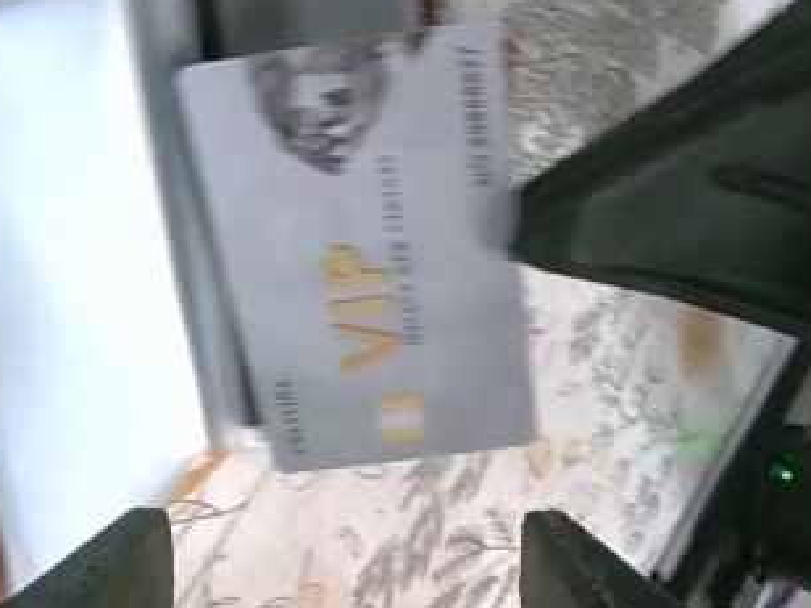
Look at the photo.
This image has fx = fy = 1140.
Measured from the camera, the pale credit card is 183 millimetres away.
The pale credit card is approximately 50 millimetres in width.
